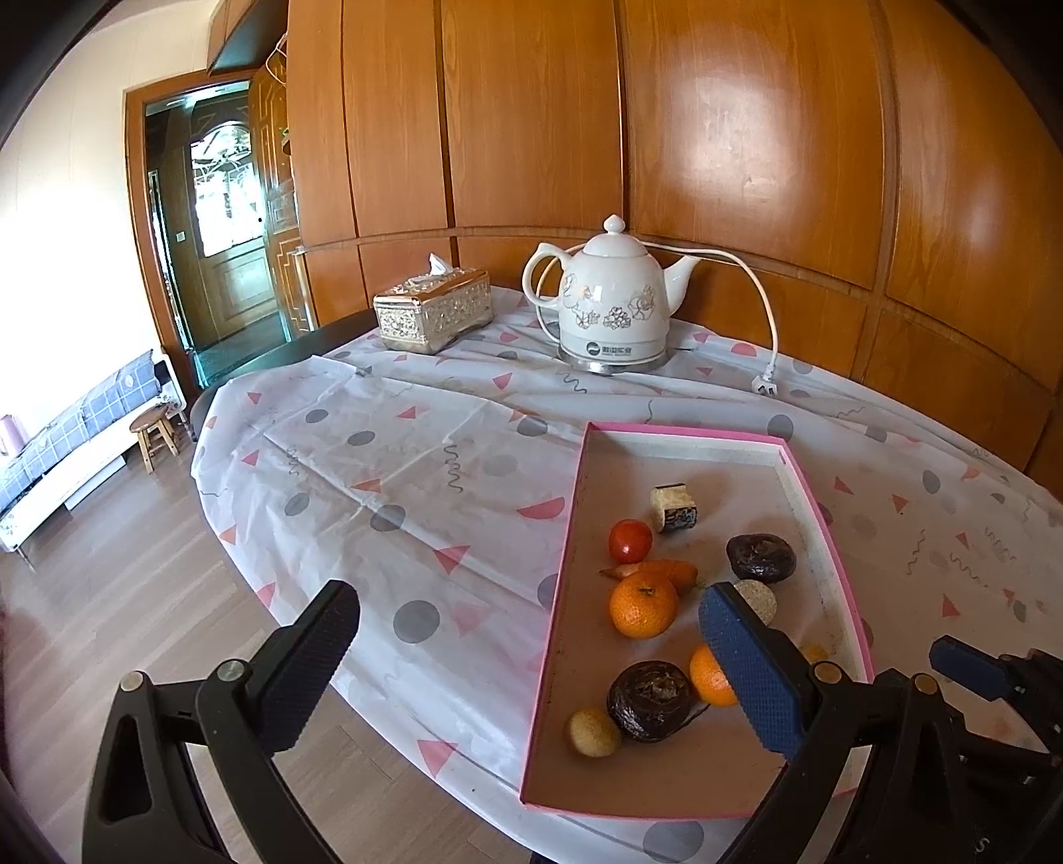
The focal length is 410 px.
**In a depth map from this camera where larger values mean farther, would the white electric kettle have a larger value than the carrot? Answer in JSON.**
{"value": "yes"}

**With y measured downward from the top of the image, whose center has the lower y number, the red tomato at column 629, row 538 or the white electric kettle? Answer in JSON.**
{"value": "the white electric kettle"}

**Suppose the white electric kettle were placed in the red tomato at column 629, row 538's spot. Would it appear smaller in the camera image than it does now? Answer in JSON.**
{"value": "no"}

